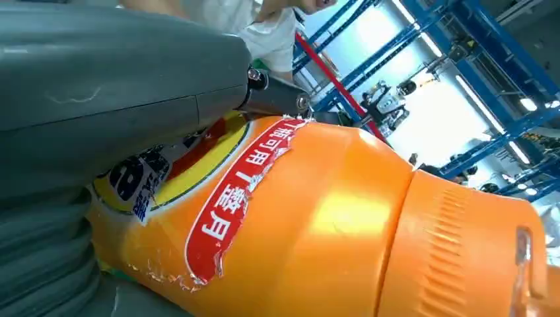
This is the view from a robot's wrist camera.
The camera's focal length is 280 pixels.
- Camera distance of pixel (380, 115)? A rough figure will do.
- Approximately 3.6 meters
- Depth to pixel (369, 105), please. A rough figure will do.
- Approximately 3.6 meters
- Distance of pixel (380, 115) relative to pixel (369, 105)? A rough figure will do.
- Approximately 0.2 meters
